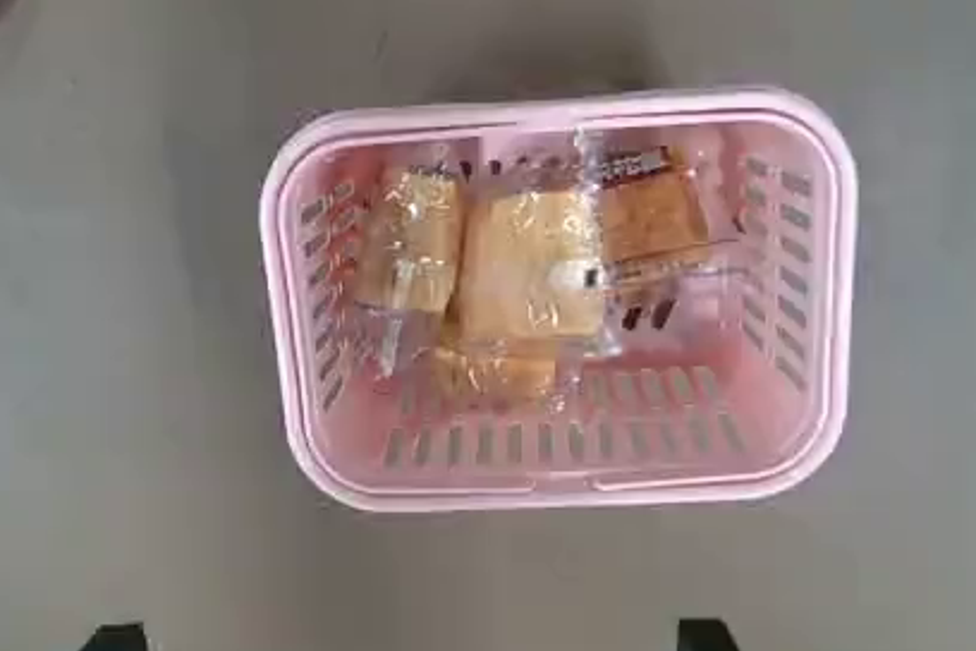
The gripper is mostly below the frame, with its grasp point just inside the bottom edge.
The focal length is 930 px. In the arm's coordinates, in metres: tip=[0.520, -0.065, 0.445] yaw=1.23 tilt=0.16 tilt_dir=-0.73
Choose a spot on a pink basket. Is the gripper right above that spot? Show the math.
Pink basket: pixel (716, 408)
Where the gripper would land: (496, 241)
Error right in the image ≈ 0.126 m
Error up in the image ≈ -0.104 m
Image right, in the arm's axes = (cos(yaw), sin(yaw)) = (cos(1.23), sin(1.23)) = (0.334, 0.942)
Image up, in the arm's axes = (-sin(yaw), cos(yaw)) = (-0.942, 0.334)
Move = error right · image right + error up · image up = 0.126 · (0.334, 0.942) + (-0.104) · (-0.942, 0.334) = (0.140, 0.084) m
New position = tip + move = (0.520, -0.065) + (0.140, 0.084) = (0.660, 0.019) m
Length of the move = √(0.140² + 0.084²) = 0.163 m
Lined up (within 0.02 m)? 0.163 ≥ 0.02, so no
